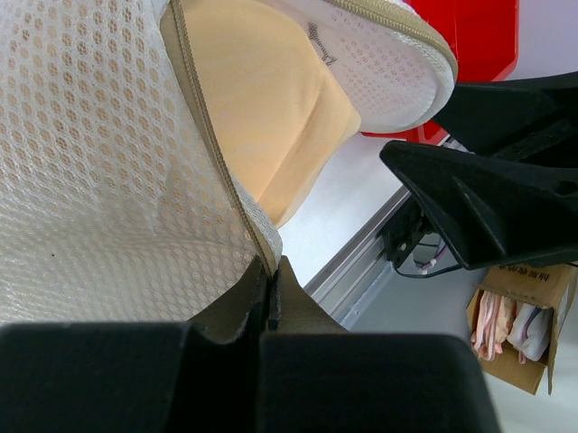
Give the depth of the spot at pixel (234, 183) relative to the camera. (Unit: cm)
11.5
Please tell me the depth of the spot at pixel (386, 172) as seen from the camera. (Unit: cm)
43.7
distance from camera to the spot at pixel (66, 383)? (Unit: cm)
3.0
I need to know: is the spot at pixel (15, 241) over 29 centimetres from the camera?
No.
